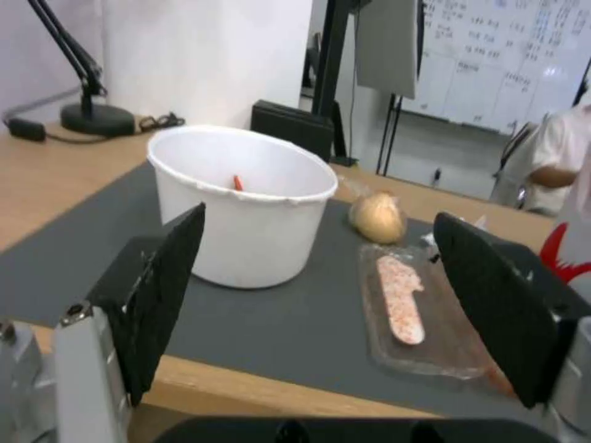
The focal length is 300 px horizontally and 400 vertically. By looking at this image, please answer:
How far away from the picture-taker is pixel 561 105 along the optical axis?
2789 millimetres

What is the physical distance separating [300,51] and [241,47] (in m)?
0.159

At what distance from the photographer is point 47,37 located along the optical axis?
0.701 m

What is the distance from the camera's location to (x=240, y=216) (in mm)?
293

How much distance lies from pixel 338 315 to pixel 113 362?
0.939 feet

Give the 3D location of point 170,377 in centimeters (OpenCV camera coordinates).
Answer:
(-9.9, 9.3, 23.6)

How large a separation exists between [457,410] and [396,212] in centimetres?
26.9

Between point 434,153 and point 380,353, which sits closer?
point 380,353

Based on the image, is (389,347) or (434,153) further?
(434,153)

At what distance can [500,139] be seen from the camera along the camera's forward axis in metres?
3.053

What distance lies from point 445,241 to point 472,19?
3226 mm

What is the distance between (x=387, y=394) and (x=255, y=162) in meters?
0.319

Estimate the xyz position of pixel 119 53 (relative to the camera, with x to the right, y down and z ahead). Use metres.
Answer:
(-0.484, -0.350, 0.815)

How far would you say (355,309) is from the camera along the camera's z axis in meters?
0.350

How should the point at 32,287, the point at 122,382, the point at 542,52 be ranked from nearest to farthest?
the point at 122,382 → the point at 32,287 → the point at 542,52

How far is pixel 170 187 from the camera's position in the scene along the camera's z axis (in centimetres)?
30.9

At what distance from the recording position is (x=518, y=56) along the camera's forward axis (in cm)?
269.0

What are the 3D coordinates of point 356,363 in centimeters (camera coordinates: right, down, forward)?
(5.9, 10.2, 28.7)

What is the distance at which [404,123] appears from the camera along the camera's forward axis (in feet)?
10.010

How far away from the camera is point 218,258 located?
12.45 inches

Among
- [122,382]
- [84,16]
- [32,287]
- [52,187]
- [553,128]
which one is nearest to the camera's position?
[122,382]

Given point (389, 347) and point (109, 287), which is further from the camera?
point (389, 347)

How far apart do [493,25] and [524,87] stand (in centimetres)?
55.8
